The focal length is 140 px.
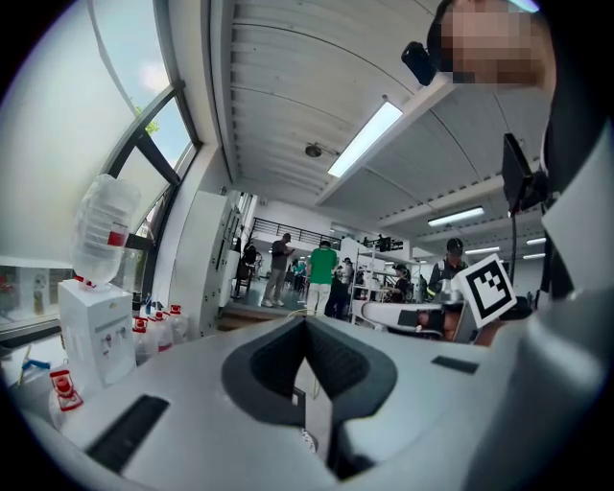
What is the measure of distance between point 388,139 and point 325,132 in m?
0.762

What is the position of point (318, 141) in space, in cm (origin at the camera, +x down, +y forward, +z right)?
(-142.4, 170.8, 18.1)

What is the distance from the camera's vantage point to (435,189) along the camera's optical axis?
197.1 cm

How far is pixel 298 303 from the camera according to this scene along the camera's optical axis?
3.569 meters

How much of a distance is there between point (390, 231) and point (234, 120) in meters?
4.339

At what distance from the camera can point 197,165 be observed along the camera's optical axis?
1.464 m

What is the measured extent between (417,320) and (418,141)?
2.206 meters

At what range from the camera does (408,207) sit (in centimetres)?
278.6

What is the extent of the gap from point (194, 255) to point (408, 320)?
71.80 inches

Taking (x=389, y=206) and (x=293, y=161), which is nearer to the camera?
(x=293, y=161)

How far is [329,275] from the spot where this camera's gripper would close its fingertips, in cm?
244.1

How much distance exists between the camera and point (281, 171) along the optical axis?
2469mm

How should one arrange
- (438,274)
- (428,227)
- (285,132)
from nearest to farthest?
(438,274), (285,132), (428,227)

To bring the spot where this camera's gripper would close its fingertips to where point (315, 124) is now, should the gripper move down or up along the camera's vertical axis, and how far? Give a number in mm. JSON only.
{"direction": "up", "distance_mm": 1536}

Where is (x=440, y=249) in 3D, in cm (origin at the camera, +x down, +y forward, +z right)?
(13.1, 426.9, 506.3)

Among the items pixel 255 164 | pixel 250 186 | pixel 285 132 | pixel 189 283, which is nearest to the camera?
pixel 189 283

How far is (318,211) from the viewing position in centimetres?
328.4

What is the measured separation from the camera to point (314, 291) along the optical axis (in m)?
2.469

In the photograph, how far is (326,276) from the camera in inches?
96.91

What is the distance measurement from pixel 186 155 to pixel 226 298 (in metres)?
2.300

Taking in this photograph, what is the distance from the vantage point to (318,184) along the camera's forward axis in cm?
271.6

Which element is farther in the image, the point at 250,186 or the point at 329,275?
the point at 250,186

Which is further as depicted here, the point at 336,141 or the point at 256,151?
the point at 256,151

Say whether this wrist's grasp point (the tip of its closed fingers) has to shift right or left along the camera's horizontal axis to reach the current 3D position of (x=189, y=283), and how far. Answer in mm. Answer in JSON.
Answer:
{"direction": "left", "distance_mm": 1275}

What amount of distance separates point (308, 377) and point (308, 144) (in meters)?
2.898

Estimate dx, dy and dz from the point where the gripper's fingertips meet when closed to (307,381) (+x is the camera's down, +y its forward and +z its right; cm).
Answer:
(134.2, 106.5, 1.1)

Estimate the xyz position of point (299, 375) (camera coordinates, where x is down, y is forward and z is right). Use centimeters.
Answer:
(139.6, 125.6, -6.2)
